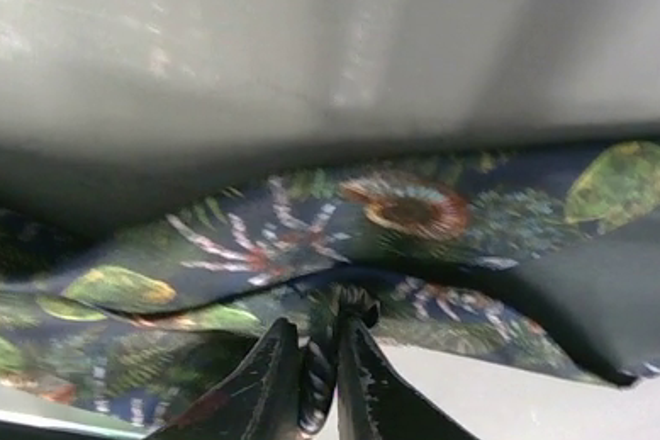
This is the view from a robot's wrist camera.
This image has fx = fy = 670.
(1) What's the straight-line gap from fingertip to the dark paisley fabric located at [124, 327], in mm? Roughly is fine. Return JSON.
Solution: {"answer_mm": 45}
